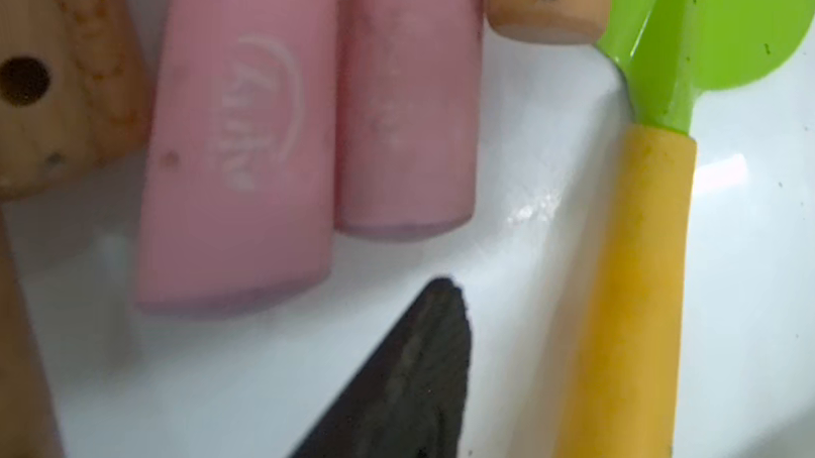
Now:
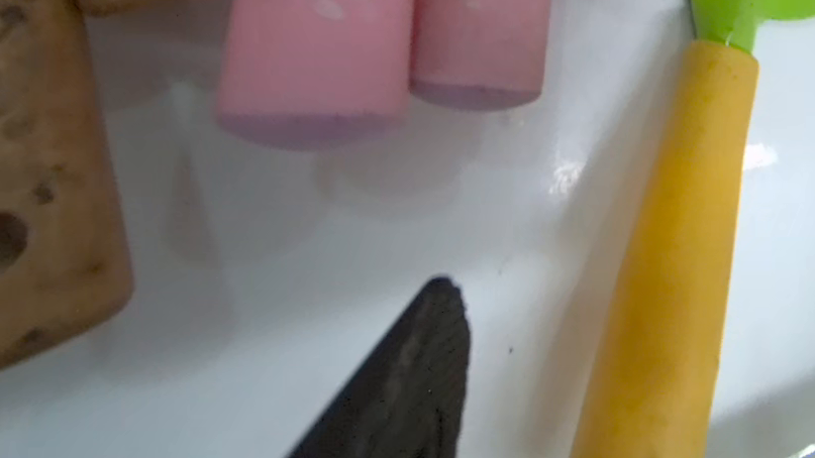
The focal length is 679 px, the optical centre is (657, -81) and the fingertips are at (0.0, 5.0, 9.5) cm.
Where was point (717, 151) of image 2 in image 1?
[659, 241]
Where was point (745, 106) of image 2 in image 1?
[684, 189]
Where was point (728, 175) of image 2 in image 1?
[671, 265]
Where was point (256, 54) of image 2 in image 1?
[170, 238]
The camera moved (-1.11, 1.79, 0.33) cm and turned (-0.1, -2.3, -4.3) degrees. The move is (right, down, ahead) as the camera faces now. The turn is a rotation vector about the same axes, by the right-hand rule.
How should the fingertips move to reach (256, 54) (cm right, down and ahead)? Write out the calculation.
Match in image 1: (170, 238)
Lens distortion: small, but non-square pixels can throw off triangulation
Estimated depth ≈ 9.0 cm
Right of the camera = (x - centre x) × depth / focal length = (256 - 657) × 9.0 / 679 = -5.3 cm
Down from the camera = (y - centre y) × depth / focal length = (54 - (-81)) × 9.0 / 679 = 1.8 cm
From the fingertips = (right, down, depth) - fingertips = (-5.3, 1.8, 9.0) - (0.0, 5.0, 9.5) = (-5.3, -3.2, -0.5) cm
Would closing now pinch that exact spot? no
